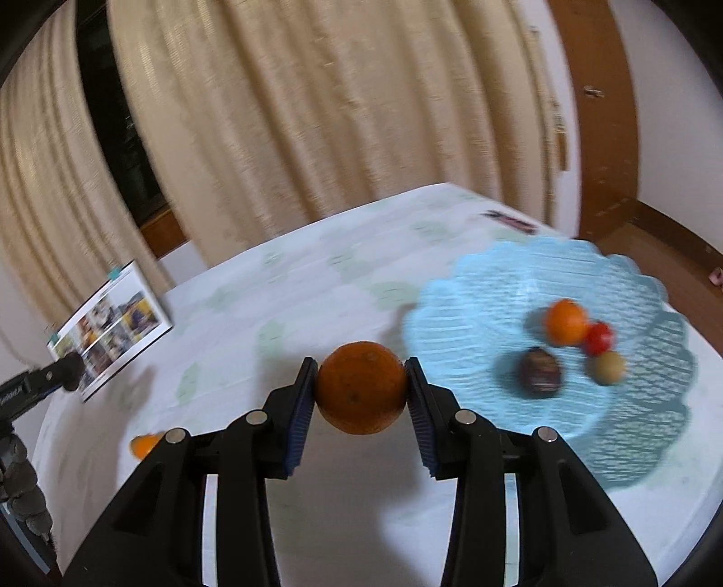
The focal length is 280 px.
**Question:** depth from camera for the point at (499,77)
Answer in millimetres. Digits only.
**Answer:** 560

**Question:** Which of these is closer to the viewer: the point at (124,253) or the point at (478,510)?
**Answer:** point at (478,510)

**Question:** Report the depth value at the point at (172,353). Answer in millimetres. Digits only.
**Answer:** 351

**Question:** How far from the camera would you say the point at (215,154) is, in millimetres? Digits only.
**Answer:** 552

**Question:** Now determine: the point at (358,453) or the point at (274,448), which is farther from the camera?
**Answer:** point at (358,453)

